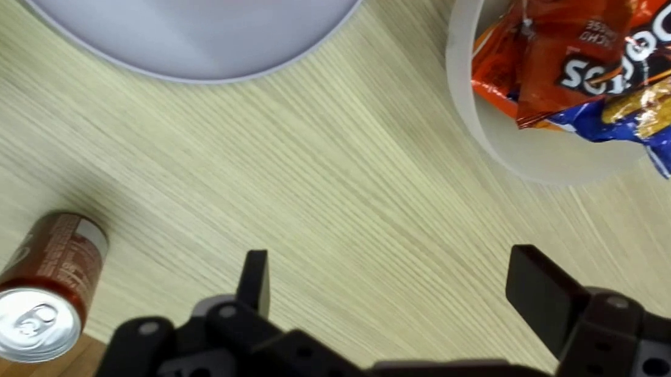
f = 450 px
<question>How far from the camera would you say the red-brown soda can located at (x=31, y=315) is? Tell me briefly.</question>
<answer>It's roughly 10.2 inches from the lens.</answer>
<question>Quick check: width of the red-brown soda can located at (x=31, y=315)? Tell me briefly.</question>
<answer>Maybe 2.3 inches.</answer>
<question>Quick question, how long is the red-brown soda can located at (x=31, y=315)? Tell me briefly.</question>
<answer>About 4.3 inches, I think.</answer>
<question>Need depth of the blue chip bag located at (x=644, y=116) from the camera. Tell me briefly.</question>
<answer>Looks like 11.5 inches.</answer>
